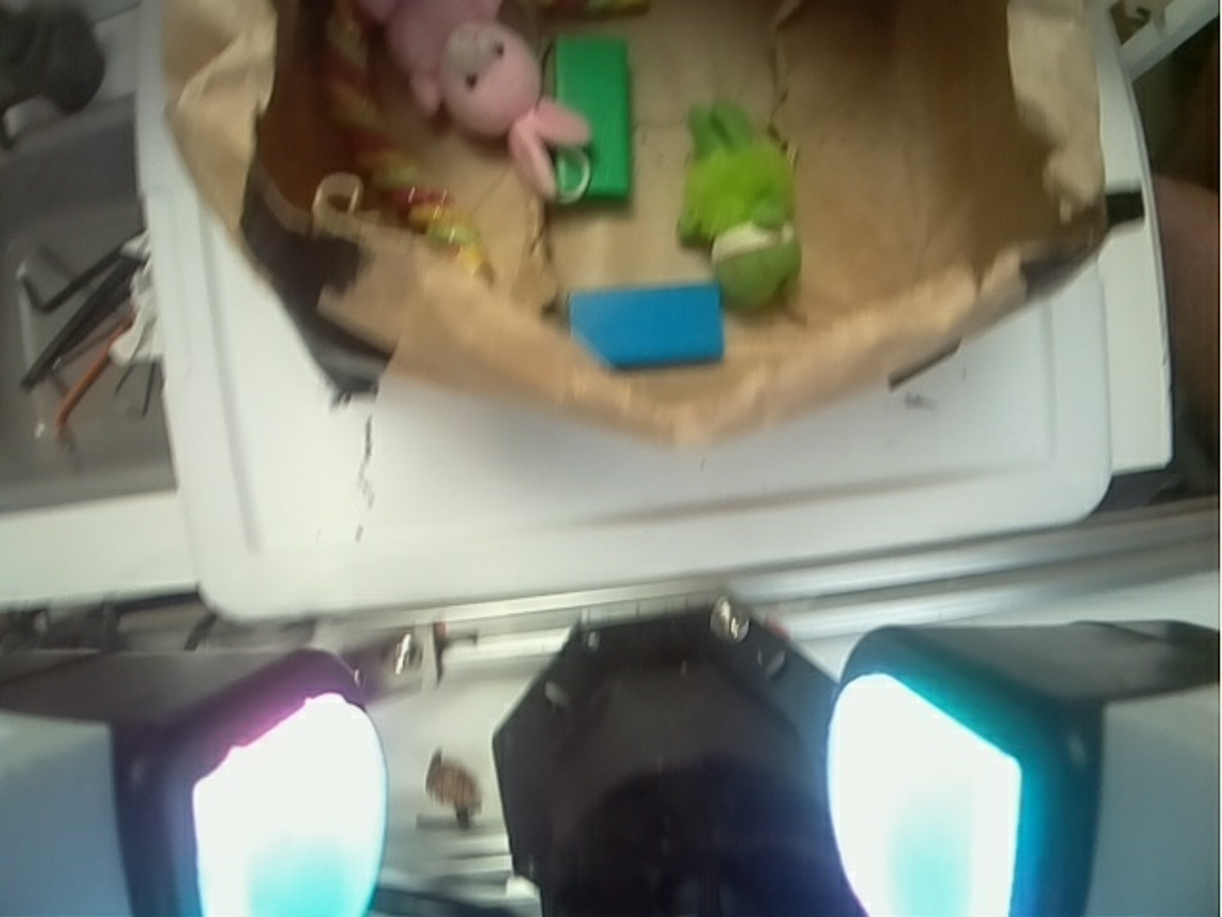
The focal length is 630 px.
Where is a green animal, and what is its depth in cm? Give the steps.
Pixel: (739, 176)
Edges: (724, 101), (747, 310)
Apparent span = sqrt((747 - 724)^2 + (310 - 101)^2) = 210 px
Physical span: about 8.2 cm
Distance from the camera = focal length * physical span / apparent span = 630 * 8.2 / 210 = 24.6 cm
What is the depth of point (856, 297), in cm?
27.3
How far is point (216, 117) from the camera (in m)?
0.15
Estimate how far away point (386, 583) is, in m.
0.27
